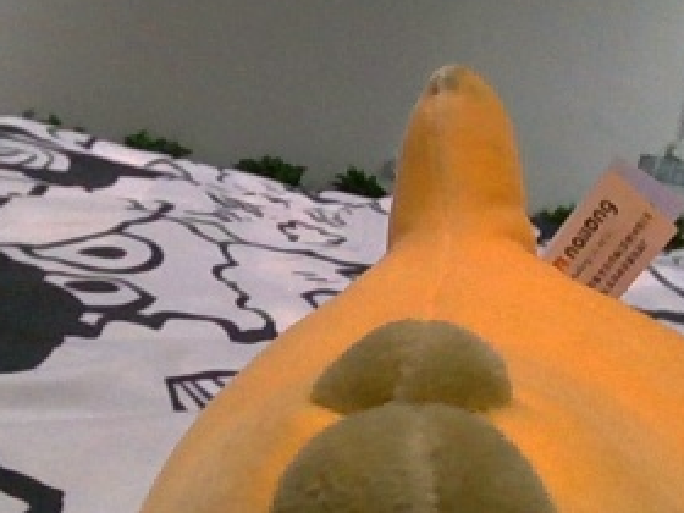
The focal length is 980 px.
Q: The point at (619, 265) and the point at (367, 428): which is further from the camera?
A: The point at (619, 265)
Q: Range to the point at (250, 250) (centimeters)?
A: 77.4 cm
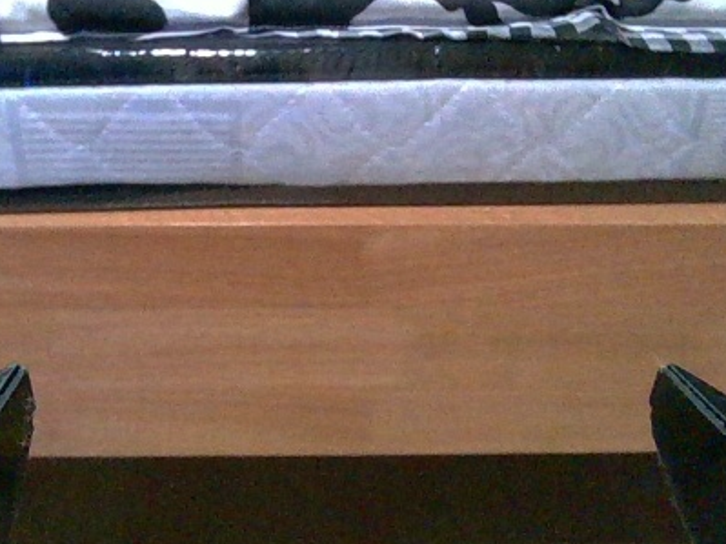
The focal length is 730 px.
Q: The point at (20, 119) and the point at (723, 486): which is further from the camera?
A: The point at (20, 119)
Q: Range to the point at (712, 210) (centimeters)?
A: 38.7 cm
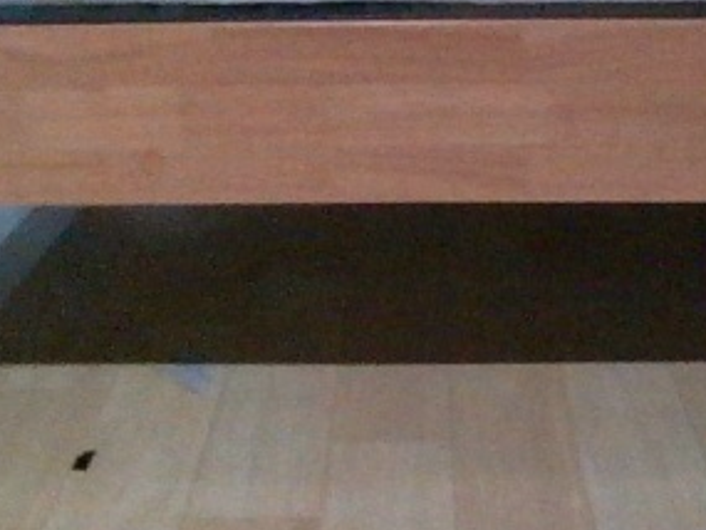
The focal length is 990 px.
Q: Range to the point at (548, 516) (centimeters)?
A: 92.6 cm
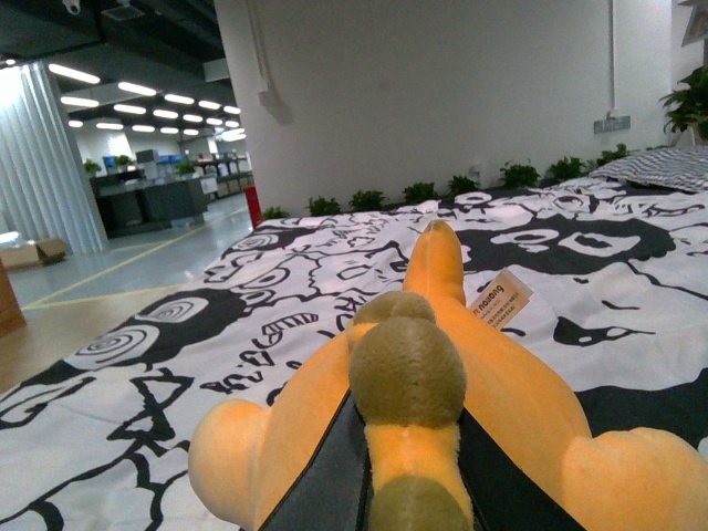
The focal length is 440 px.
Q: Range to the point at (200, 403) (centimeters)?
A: 42.8 cm
